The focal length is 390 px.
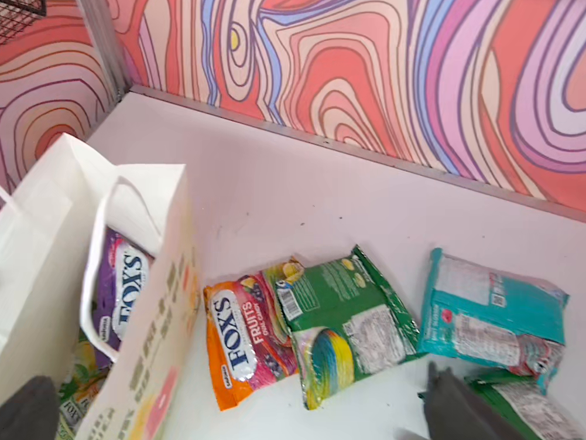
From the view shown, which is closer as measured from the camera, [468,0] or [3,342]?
[3,342]

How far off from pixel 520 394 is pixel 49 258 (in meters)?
0.47

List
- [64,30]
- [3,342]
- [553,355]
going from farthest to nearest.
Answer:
1. [64,30]
2. [553,355]
3. [3,342]

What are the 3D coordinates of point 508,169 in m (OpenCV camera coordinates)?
(0.314, -0.076, 0.637)

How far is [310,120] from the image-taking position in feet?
2.27

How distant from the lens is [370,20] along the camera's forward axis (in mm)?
531

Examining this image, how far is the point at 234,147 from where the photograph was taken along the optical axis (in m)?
0.66

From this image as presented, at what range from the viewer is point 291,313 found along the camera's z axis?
451 mm

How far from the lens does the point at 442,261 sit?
0.55m

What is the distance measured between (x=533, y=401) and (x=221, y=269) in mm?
364

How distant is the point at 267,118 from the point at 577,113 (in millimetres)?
443

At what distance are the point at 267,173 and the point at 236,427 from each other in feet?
1.11

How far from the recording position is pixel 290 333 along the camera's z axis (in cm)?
47.6

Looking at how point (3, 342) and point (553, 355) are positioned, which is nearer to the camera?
point (3, 342)

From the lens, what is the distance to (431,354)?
0.50 metres

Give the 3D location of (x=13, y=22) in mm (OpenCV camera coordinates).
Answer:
(-423, -279, 512)

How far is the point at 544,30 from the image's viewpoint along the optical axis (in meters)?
0.48

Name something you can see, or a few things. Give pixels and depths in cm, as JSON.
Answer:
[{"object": "teal packet", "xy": [493, 310], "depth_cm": 50.3}, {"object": "purple packet", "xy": [120, 292], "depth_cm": 33.3}]
